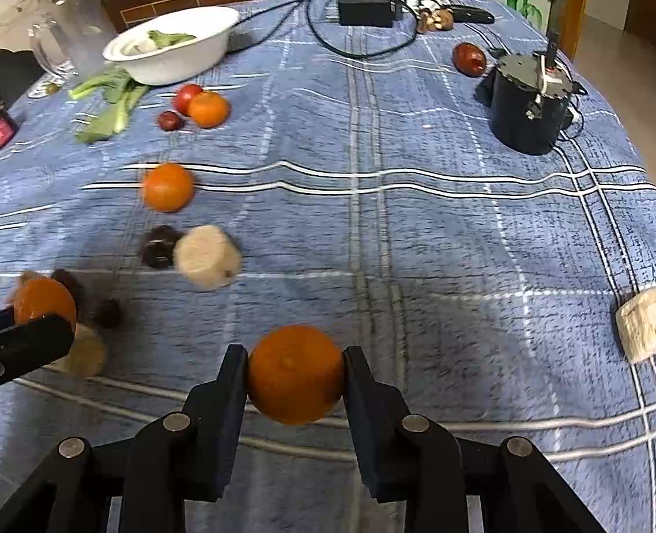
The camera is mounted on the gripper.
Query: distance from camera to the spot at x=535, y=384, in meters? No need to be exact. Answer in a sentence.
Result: The range from the camera to the spot at x=535, y=384 is 0.14 m.
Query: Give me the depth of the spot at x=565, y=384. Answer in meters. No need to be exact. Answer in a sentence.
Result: Relative to the camera, the spot at x=565, y=384 sits at a depth of 0.14 m.
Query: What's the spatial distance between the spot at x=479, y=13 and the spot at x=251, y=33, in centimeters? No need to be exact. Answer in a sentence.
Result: The spot at x=479, y=13 and the spot at x=251, y=33 sit about 30 cm from each other.
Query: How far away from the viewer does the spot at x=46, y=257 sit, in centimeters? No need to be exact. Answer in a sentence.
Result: The spot at x=46, y=257 appears at a camera distance of 21 cm.
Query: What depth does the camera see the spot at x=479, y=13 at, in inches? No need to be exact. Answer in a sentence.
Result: The camera is separated from the spot at x=479, y=13 by 13 in.
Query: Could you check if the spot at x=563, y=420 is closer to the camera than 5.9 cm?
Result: No.
